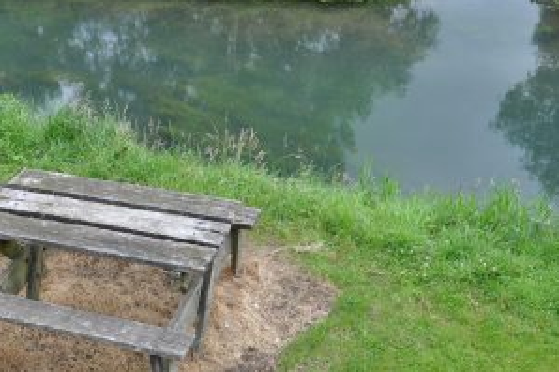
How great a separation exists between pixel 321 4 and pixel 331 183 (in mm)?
6393

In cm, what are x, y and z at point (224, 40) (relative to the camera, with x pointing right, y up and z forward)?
(-98, 258, 1500)

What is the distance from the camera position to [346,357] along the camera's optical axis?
678 cm

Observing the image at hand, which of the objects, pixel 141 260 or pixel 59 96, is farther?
pixel 59 96

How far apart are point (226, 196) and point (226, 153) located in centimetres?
251

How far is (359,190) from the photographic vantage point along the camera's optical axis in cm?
980

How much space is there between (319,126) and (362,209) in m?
3.66

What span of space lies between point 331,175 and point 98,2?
291 inches

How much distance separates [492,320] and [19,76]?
942 centimetres

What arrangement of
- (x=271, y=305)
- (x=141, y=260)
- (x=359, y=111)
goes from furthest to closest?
(x=359, y=111), (x=271, y=305), (x=141, y=260)

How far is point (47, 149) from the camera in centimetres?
976

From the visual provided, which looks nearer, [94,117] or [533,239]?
[533,239]

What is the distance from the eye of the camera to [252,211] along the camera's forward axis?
703 cm

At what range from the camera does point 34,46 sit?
14788mm

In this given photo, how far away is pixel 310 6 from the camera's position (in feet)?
52.4

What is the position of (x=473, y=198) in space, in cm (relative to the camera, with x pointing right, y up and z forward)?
(213, -13, 939)

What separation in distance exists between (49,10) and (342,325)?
35.8 ft

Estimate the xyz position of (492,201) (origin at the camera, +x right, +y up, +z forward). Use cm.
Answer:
(229, -17, 922)

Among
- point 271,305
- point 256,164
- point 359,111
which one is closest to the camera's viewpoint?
point 271,305

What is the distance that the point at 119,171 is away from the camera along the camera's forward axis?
29.9 ft

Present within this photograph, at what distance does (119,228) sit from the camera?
252 inches

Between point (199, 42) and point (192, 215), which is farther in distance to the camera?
point (199, 42)

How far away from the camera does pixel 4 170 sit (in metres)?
9.28
